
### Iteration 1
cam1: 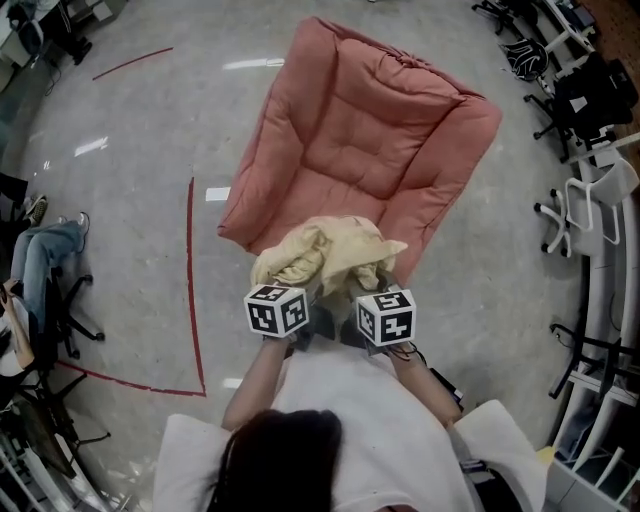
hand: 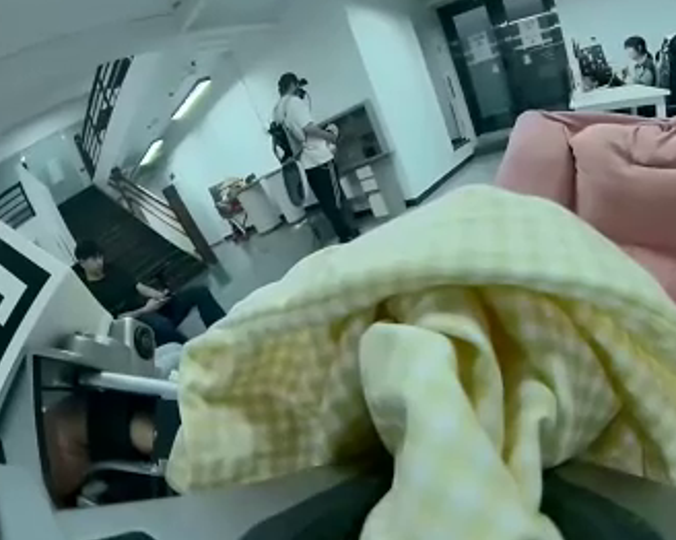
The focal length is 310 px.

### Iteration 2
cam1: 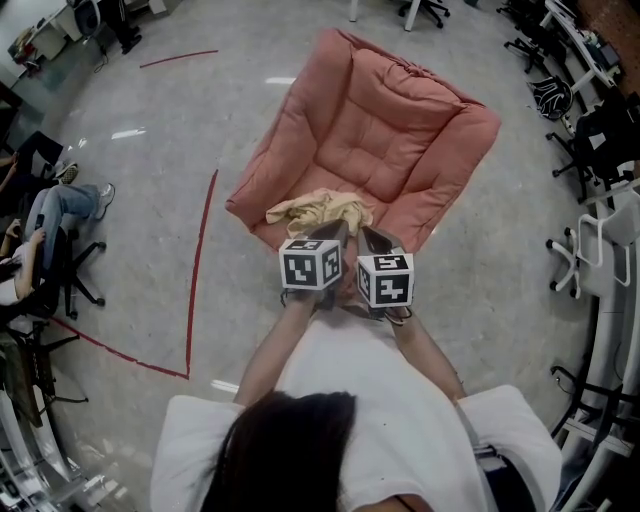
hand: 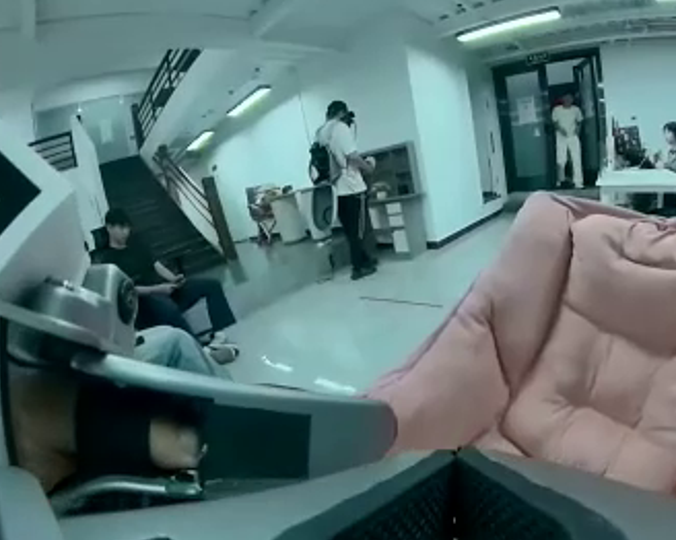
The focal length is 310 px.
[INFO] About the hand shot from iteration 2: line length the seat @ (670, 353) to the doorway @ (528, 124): 501.7 cm
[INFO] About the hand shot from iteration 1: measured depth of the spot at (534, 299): 7.4 cm
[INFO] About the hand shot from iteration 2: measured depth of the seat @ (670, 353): 27.5 cm
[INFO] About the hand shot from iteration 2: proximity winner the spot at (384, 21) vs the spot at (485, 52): the spot at (384, 21)
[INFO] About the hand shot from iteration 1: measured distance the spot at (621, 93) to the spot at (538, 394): 249.5 cm
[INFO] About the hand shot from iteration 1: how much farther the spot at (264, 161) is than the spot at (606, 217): 402.7 cm
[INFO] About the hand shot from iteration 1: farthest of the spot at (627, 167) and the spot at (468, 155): the spot at (468, 155)
